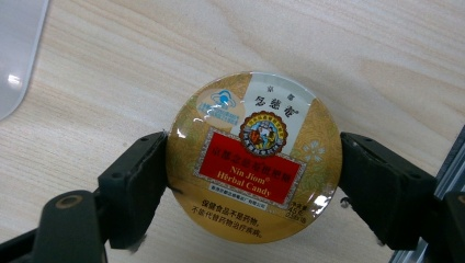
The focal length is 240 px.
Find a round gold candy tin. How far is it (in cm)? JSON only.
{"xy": [253, 151], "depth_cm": 9.5}
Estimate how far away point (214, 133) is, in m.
0.090
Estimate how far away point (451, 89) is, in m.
0.111
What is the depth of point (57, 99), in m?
0.117
